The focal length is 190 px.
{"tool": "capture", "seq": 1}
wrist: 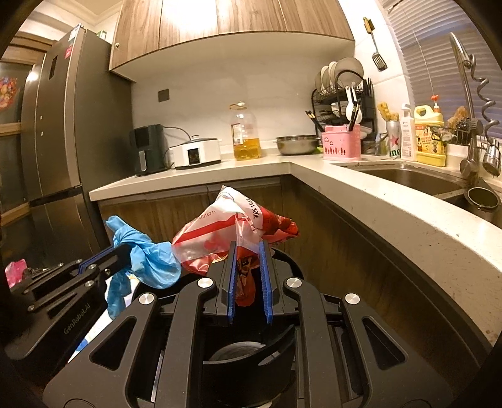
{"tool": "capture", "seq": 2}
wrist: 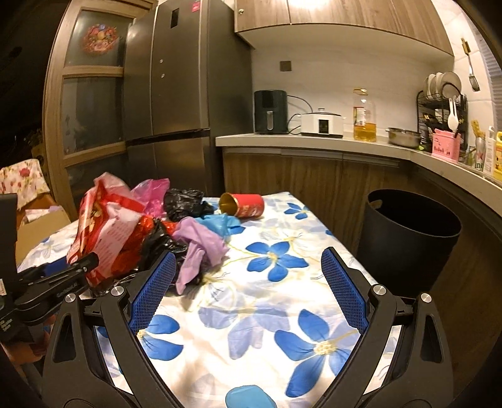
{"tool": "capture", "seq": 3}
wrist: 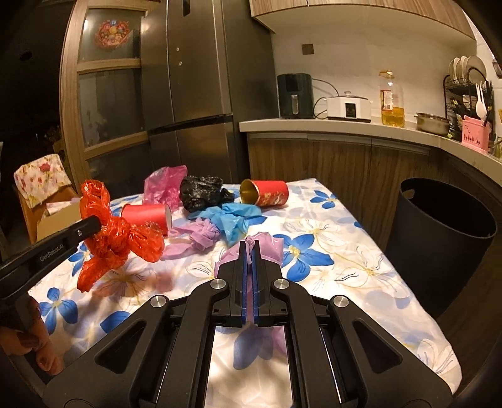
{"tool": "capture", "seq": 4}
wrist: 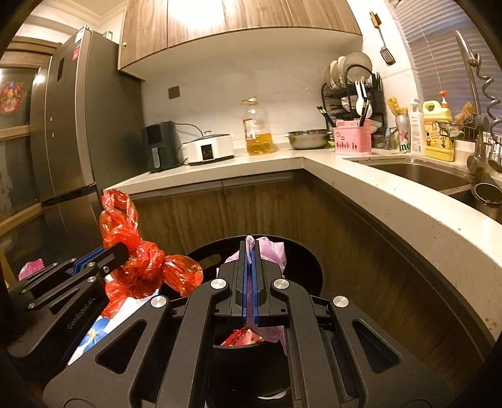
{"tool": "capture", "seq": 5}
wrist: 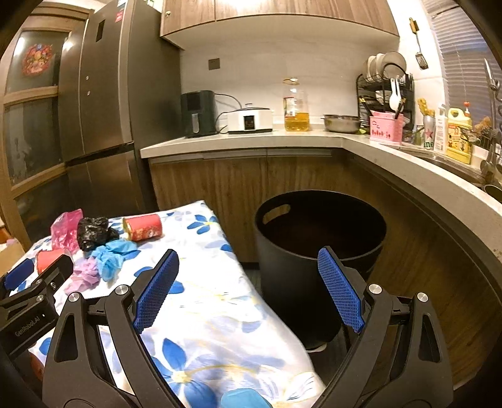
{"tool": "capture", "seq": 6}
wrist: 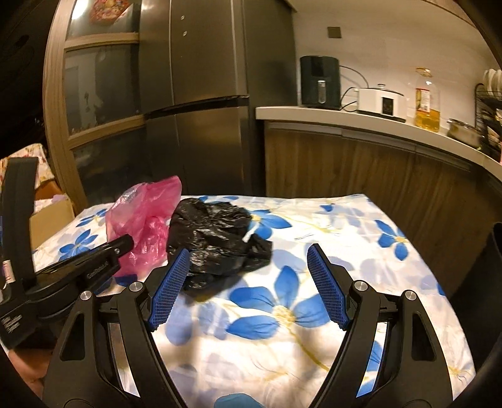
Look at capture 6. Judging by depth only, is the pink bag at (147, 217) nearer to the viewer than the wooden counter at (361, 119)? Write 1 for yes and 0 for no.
1
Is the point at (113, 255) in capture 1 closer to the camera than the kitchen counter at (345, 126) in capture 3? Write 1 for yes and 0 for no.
1
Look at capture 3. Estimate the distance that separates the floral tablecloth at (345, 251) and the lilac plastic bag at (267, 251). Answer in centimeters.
16.9 cm.
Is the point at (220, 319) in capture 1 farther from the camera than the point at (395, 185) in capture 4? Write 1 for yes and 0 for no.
0
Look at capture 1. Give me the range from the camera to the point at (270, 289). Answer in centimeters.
7.5 cm.
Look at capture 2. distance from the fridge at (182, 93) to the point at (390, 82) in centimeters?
142.0 cm.
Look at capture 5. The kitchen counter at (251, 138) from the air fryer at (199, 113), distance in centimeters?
49.9 cm.
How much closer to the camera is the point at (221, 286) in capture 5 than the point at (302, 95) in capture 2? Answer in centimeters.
93.9 cm.
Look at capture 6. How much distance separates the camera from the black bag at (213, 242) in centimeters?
17.0 cm.
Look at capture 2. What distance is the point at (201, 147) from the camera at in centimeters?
88.8 cm.
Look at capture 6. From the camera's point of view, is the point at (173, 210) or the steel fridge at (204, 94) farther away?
The steel fridge at (204, 94).
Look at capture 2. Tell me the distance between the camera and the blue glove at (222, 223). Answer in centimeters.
27.9 cm.
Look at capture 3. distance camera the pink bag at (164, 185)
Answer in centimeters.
38.3 cm.
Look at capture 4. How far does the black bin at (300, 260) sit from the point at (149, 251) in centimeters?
22.2 cm.
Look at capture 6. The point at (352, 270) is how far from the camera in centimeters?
19.4 cm.
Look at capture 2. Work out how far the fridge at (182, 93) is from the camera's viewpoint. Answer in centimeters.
81.4 cm.
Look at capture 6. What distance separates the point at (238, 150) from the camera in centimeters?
71.1 cm.
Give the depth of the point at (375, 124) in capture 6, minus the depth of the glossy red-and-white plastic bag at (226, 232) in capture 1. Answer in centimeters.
36.7 cm.
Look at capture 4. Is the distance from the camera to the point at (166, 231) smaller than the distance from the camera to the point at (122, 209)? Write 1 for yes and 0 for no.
0
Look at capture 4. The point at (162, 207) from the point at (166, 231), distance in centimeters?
11.7 cm.
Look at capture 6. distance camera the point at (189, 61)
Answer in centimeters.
61.6 cm.
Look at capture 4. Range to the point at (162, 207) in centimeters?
81.8 cm.
